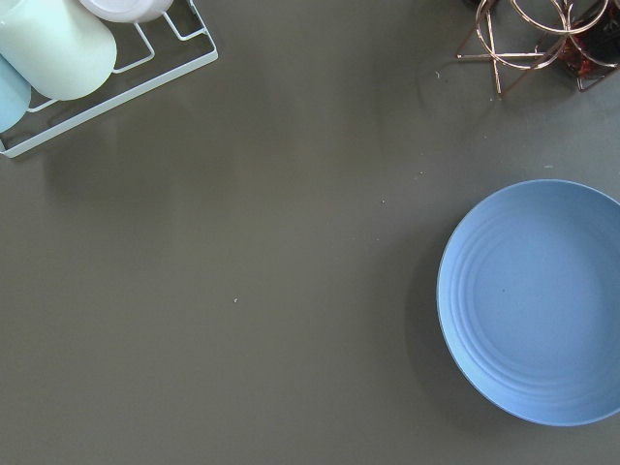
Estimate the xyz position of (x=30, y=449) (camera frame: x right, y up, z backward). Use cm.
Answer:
(-24.6, -18.8, -39.4)

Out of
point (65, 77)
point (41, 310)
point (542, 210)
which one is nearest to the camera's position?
point (65, 77)

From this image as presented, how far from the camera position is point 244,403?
409 millimetres

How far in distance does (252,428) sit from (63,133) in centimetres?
33.2

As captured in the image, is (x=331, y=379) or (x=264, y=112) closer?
(x=331, y=379)

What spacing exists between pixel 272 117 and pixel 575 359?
374mm

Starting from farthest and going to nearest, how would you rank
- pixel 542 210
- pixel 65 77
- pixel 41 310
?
1. pixel 542 210
2. pixel 41 310
3. pixel 65 77

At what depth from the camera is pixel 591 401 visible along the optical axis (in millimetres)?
410

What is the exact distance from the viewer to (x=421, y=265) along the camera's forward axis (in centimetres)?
43.7

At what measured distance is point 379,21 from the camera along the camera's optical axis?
0.469 m

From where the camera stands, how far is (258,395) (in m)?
0.411

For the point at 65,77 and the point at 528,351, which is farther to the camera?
the point at 528,351

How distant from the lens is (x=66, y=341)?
408 millimetres

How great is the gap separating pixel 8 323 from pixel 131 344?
0.113m

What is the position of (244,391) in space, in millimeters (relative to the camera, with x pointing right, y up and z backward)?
(-60, -143, -411)

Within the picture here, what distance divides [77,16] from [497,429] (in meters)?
0.487

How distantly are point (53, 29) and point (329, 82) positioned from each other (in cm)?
24.7

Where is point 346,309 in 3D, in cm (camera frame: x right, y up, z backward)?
(3.4, -7.0, -42.7)

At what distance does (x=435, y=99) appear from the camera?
46.1 centimetres

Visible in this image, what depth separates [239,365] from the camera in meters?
0.414

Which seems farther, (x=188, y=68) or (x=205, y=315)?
(x=188, y=68)

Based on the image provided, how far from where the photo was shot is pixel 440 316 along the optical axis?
1.320ft

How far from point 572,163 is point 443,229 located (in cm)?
15.3
